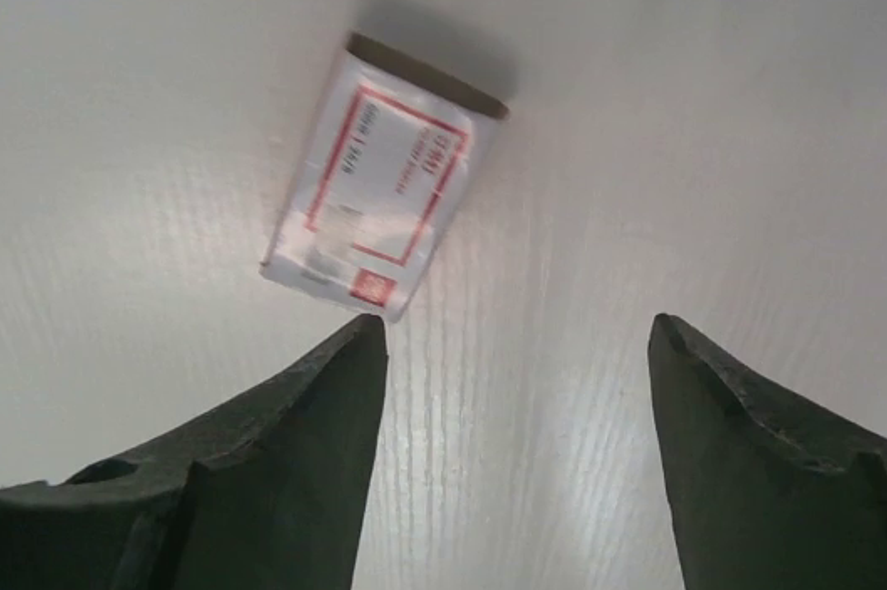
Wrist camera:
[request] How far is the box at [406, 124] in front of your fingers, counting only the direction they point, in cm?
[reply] 4.4
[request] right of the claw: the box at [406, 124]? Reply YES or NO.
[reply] NO
